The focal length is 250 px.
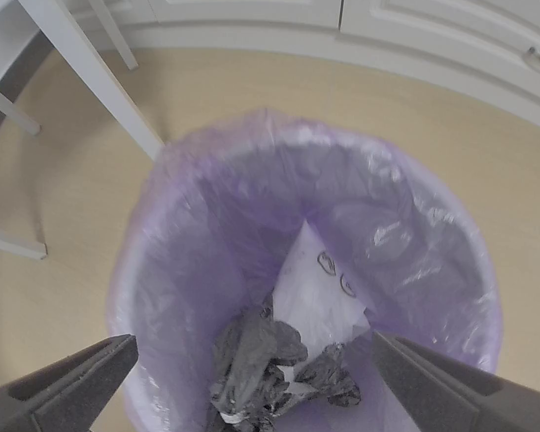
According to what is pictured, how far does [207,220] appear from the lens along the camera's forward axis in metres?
0.165

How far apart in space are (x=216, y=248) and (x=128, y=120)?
0.719 ft

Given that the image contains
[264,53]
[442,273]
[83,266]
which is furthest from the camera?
[264,53]

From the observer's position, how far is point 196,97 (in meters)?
0.484

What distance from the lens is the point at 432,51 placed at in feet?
1.244

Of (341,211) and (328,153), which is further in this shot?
(341,211)

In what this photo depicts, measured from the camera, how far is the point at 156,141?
333mm

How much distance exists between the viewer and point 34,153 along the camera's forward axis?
485 millimetres

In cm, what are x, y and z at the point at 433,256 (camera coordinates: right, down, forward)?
(10.7, 2.7, 15.2)

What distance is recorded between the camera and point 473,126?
16.72 inches

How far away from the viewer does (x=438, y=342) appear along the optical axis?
14.1 centimetres

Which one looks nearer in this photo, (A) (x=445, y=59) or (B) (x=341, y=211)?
(B) (x=341, y=211)

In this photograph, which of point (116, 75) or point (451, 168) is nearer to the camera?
point (451, 168)

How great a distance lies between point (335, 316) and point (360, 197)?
3.90 inches

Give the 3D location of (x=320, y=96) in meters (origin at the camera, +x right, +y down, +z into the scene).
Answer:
(0.099, -0.229, 0.463)

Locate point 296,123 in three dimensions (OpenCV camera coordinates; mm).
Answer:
(18, -59, 158)

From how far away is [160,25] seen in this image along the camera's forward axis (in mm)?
480

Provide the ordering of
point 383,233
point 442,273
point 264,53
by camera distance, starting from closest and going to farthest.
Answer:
point 442,273 → point 383,233 → point 264,53

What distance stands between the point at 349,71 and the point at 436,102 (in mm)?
190

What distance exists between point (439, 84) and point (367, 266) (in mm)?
497

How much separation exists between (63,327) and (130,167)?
33.1 centimetres

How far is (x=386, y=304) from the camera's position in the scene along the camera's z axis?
191mm

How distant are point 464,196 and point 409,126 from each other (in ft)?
0.521
